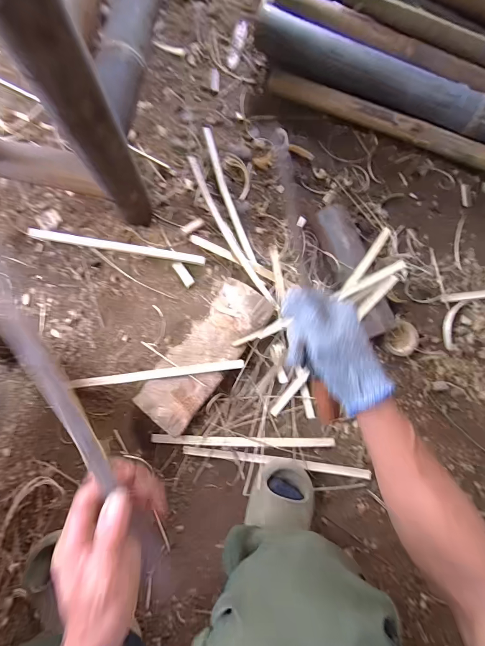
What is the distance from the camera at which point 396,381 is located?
632 mm

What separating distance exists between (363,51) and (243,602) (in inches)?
34.22

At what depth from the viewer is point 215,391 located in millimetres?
568

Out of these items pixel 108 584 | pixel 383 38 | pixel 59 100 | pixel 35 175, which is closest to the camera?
pixel 108 584

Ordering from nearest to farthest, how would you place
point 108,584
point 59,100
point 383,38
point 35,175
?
point 108,584, point 59,100, point 35,175, point 383,38

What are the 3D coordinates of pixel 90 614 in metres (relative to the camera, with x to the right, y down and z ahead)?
(-0.112, 0.215, 0.223)

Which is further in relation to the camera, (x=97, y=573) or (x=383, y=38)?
(x=383, y=38)

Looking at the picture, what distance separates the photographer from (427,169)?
0.692 m

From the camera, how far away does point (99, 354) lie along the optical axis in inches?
22.63

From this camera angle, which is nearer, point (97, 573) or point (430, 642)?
point (97, 573)

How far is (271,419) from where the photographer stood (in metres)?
0.580

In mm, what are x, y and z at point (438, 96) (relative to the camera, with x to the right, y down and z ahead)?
(385, -444, 594)

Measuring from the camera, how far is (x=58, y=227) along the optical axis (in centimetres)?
60.7

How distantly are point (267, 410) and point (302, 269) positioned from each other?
0.292 metres

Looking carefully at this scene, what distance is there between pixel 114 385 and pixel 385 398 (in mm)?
457

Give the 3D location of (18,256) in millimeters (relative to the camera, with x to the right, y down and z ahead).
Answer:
(-436, -130, 589)

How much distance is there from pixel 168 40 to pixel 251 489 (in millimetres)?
953

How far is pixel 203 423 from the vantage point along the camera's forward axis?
566mm

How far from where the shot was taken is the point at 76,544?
242 millimetres

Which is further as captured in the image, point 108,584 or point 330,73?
point 330,73

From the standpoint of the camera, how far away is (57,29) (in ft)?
0.874

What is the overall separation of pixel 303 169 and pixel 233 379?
18.90 inches

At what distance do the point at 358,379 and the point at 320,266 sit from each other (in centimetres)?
39.4
